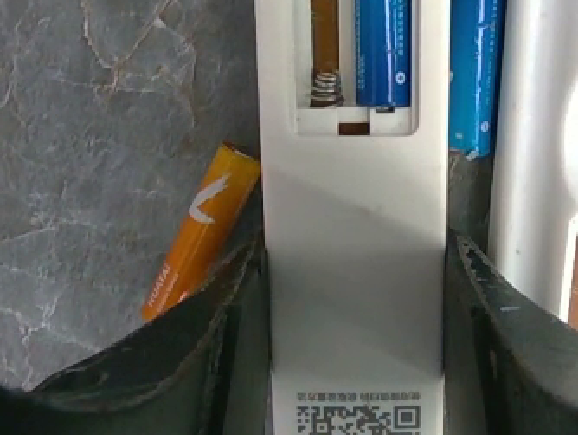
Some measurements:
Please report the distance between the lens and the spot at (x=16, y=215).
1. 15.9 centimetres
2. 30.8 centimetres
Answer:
1
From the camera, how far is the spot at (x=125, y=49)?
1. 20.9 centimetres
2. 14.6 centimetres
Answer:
2
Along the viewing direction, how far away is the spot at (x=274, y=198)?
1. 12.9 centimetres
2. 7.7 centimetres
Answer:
1
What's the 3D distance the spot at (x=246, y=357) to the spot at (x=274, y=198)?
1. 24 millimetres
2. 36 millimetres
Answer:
2
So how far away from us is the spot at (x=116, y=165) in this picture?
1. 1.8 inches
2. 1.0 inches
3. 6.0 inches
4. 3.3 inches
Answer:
3
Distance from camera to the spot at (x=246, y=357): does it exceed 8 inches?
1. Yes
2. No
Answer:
2
